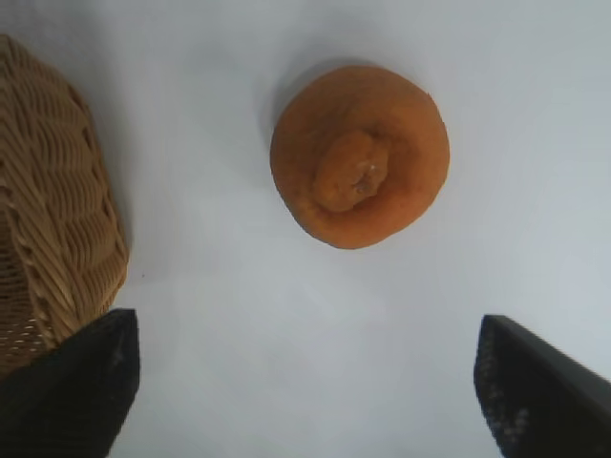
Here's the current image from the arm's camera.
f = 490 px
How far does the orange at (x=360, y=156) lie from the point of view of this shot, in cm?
About 19.3 cm
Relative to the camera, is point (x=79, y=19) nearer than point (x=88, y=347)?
No
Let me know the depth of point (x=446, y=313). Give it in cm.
About 26.6 cm
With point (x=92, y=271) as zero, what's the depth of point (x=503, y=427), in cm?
About -12.7 cm
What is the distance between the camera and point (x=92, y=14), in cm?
About 26.6 cm
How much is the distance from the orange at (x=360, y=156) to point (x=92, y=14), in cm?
About 17.7 cm
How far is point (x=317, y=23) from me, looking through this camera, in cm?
About 24.6 cm
